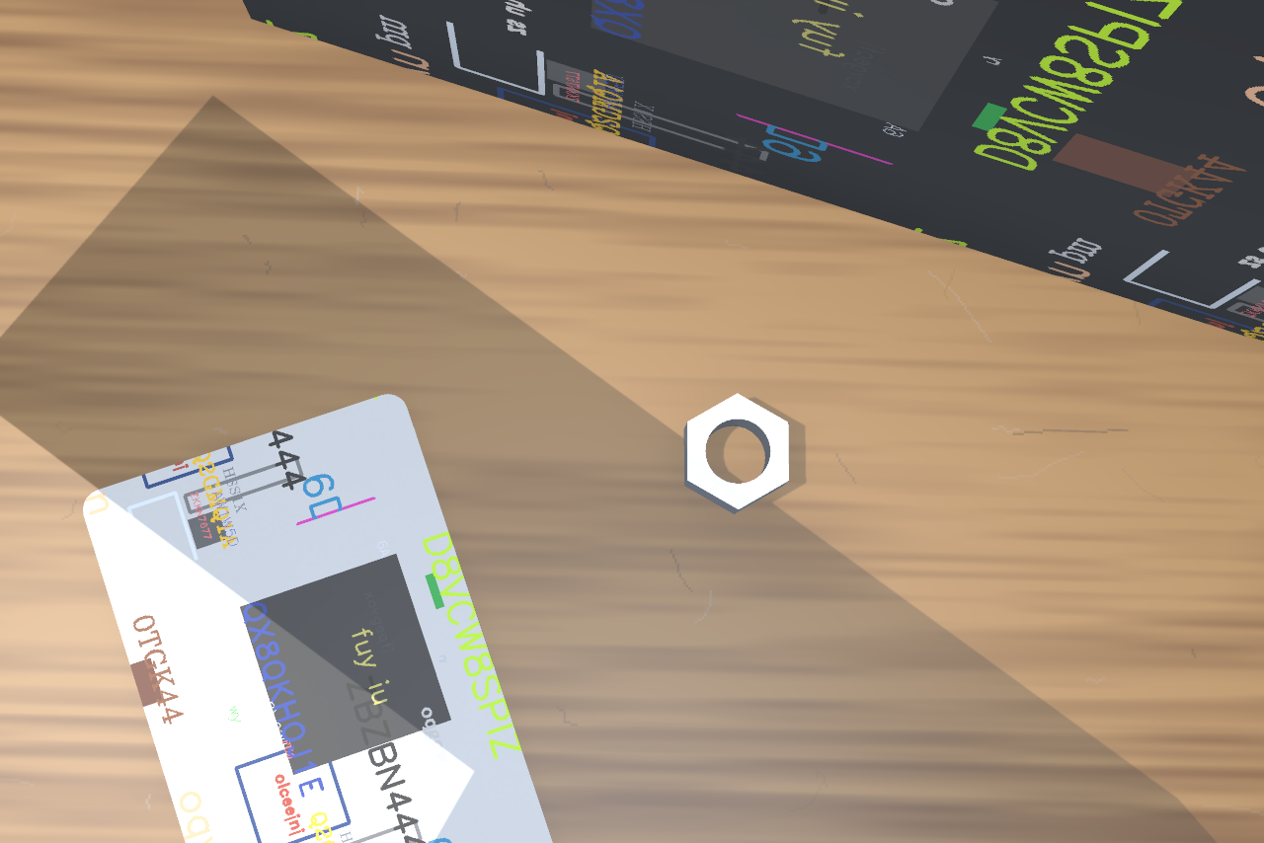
Is the gap between the camera and the spot at 515,4 smaller than 14 in? Return a boolean. true
Distance of the spot at 443,801 from the lens? 12.0 in
Does the nut seen at 751,421 lie beyond 5 in of the camera? Return a boolean. true
Between the spot at 515,4 and the nut seen at 751,421, how far is it? 3.0 in
